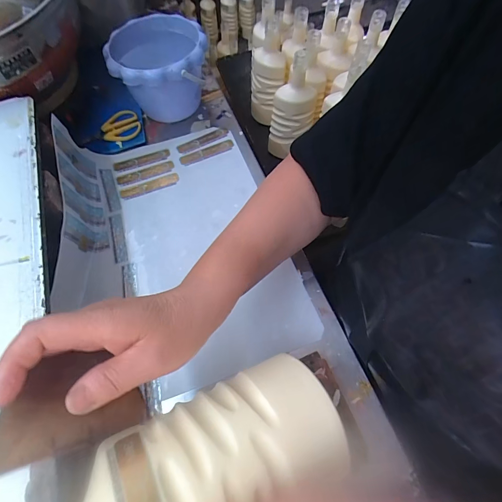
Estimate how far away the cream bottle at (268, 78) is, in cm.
84.7
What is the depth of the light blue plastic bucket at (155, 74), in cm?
55.7
